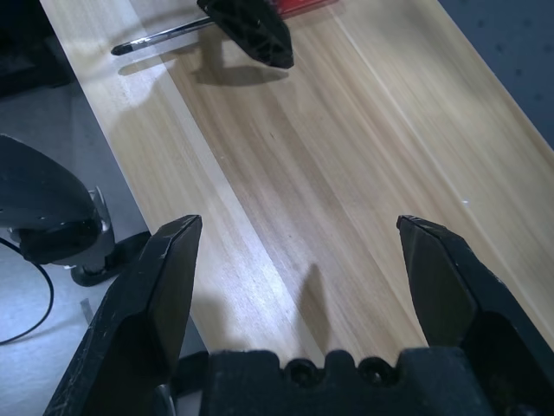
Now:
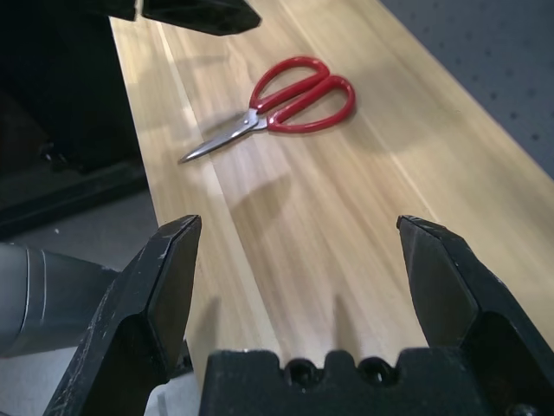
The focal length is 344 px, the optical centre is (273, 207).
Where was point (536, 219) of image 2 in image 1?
[439, 52]
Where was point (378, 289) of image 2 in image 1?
[310, 110]
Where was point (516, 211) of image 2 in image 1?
[425, 45]
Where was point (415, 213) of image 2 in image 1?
[341, 45]
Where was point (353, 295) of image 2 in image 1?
[287, 114]
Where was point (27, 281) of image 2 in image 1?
out of view
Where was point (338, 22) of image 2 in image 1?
out of view
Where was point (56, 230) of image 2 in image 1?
out of view
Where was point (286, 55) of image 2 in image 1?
out of view
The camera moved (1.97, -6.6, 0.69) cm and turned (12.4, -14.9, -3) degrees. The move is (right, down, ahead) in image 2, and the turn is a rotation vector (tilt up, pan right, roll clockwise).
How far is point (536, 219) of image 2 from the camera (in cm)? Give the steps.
Same point in image 1: (439, 52)
Lens distortion: small
Without the rotation = (439, 52) rotated by (-12.4, 14.9, 3) degrees = (557, 128)
Parallax in y = 128 - 219 = -91 px
Pixels from centre = 128 - 207 = -79 px
Depth = (focal length · move down - pixels from centre · move ahead) / parallax = (344 · (-6.6) - (-79) · 0.69) / (-91) = (-2270.4 - (-54.51)) / (-91) = -2215.89 / (-91) = 24.4 cm
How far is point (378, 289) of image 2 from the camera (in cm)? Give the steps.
Same point in image 1: (310, 110)
Lens distortion: small
Without the rotation = (310, 110) rotated by (-12.4, 14.9, 3) degrees = (406, 188)
Parallax in y = 188 - 289 = -101 px
Pixels from centre = 188 - 207 = -19 px
Depth = (focal length · move down - pixels from centre · move ahead) / parallax = (344 · (-6.6) - (-19) · 0.69) / (-101) = (-2270.4 - (-13.11)) / (-101) = -2257.29 / (-101) = 22.3 cm
